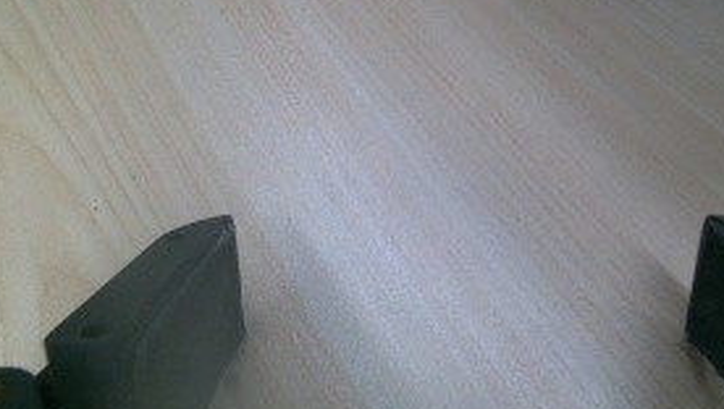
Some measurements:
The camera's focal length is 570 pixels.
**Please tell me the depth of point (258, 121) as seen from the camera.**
130 mm.

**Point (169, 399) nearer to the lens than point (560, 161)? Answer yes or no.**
Yes.

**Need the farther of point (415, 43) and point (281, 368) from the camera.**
Point (415, 43).

